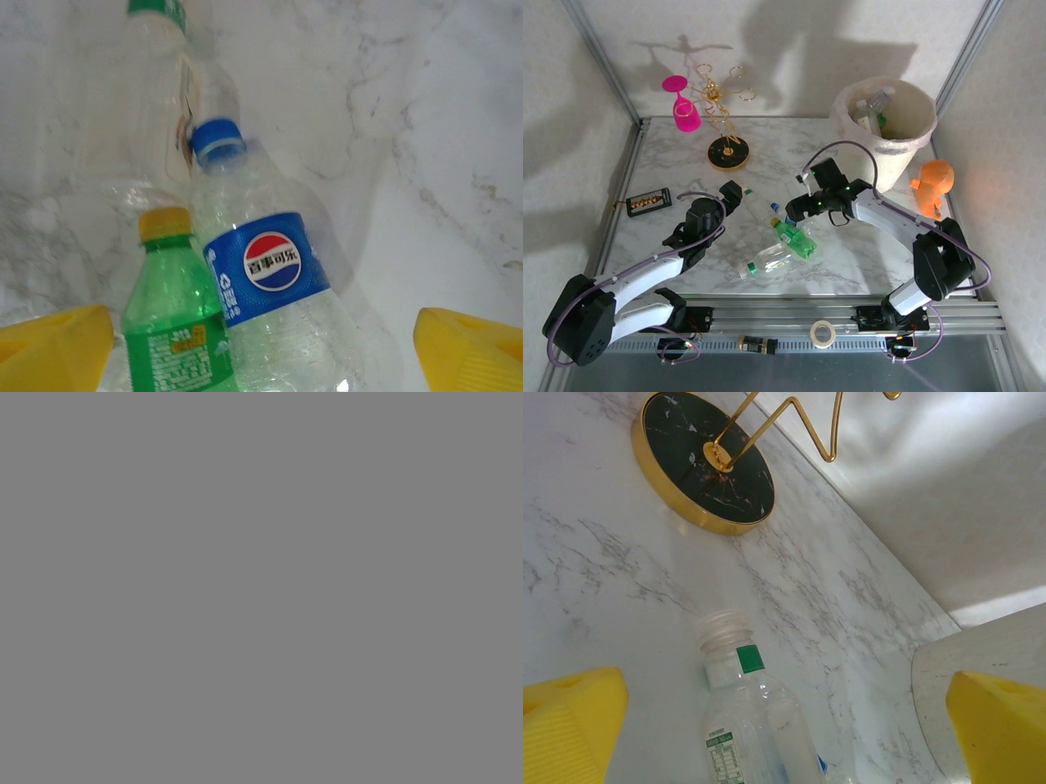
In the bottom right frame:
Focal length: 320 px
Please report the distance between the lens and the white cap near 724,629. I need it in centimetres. 22.6 cm
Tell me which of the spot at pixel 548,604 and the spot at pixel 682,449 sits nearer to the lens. the spot at pixel 548,604
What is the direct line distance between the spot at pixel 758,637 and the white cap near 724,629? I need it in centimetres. 7.2 cm
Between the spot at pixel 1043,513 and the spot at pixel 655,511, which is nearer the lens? the spot at pixel 655,511
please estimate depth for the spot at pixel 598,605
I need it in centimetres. 20.6 cm
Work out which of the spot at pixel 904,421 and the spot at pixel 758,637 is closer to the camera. the spot at pixel 758,637
